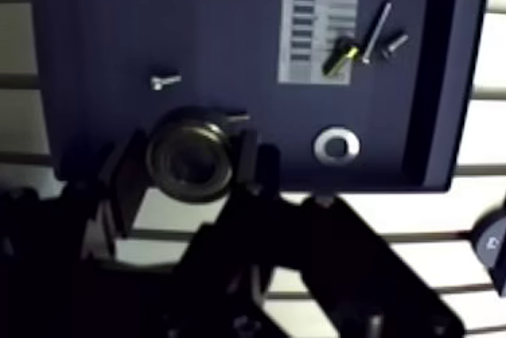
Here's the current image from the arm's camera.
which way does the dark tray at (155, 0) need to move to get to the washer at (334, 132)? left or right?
Right
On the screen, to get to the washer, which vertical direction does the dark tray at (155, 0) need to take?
Down
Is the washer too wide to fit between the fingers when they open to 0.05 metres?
No
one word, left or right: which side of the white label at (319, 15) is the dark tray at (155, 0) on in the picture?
Left
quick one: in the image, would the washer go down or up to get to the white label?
Up
